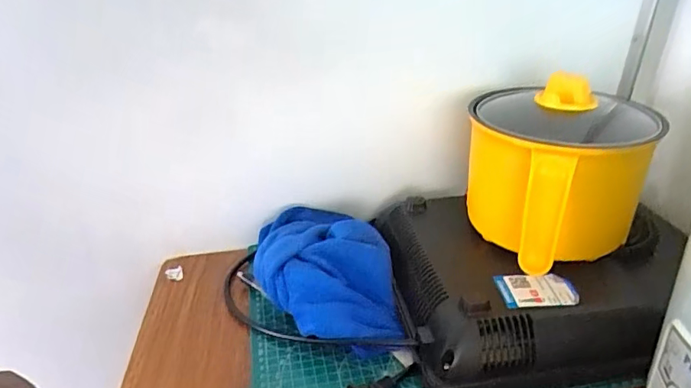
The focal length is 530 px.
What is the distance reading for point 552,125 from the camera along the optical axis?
54.5cm

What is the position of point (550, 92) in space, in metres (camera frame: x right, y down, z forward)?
(0.187, -0.092, 0.480)

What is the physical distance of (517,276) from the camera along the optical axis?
478mm

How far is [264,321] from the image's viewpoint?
52.6cm

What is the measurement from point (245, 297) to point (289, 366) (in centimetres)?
11.1

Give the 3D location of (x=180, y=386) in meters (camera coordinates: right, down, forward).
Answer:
(-0.146, 0.171, 0.469)

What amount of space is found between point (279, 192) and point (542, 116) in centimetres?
36.1

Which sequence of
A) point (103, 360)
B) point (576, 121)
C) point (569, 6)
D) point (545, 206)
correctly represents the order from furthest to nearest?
point (103, 360)
point (576, 121)
point (569, 6)
point (545, 206)

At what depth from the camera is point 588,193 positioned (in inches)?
17.53

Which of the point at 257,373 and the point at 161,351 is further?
the point at 161,351

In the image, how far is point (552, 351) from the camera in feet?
1.432

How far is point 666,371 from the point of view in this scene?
347mm

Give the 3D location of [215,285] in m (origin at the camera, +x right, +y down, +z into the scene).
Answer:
(-0.144, 0.101, 0.586)

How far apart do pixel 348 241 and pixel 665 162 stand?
1.295 ft

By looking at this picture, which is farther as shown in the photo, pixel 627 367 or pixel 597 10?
pixel 597 10

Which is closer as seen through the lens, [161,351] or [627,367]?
[627,367]

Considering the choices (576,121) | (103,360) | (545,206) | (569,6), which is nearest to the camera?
(545,206)

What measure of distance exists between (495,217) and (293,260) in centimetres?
19.7

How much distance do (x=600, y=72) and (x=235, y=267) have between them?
474mm

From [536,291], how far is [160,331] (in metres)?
0.369

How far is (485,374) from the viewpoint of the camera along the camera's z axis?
1.414ft

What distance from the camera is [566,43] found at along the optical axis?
53.8 centimetres

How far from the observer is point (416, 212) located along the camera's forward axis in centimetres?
59.7
